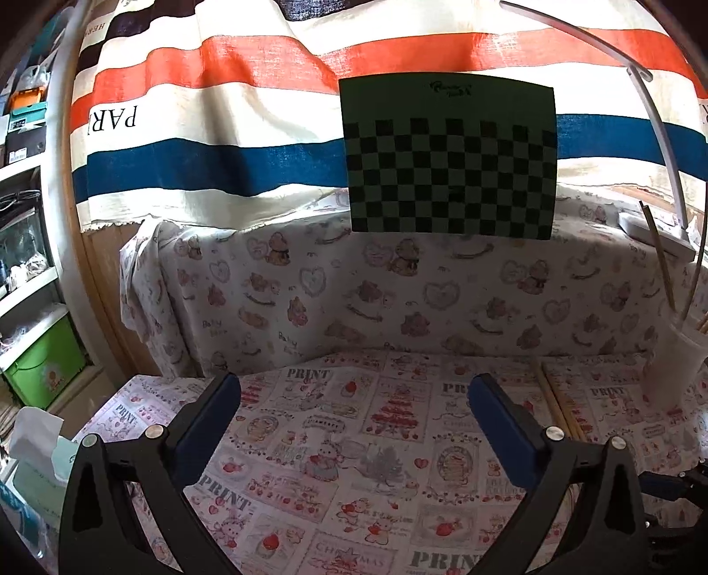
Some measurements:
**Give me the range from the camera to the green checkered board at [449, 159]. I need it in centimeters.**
17.5 cm.

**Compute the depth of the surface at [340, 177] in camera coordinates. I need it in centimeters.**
28.4 cm.

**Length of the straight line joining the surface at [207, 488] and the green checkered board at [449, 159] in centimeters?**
31.8 cm.

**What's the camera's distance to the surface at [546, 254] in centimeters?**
20.6 cm.

